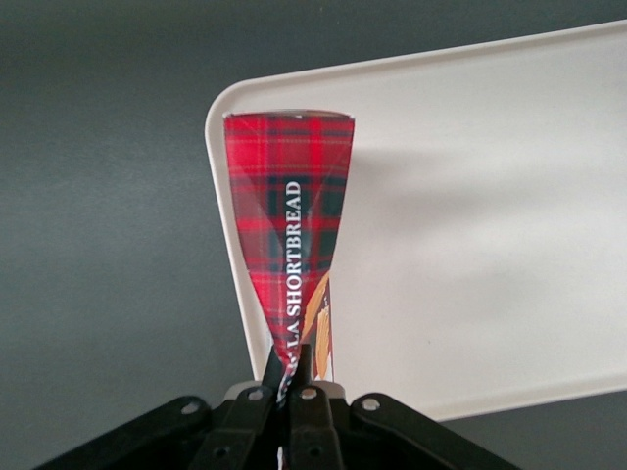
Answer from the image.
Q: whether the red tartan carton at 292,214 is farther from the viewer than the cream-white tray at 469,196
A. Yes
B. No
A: B
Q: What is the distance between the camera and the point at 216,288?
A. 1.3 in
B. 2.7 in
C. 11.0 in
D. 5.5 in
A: C
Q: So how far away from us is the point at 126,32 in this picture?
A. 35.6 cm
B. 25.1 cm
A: B
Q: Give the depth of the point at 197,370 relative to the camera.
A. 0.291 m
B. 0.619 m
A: A
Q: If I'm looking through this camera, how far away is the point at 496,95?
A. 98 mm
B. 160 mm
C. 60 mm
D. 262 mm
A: D
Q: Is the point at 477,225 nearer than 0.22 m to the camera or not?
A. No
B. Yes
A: A
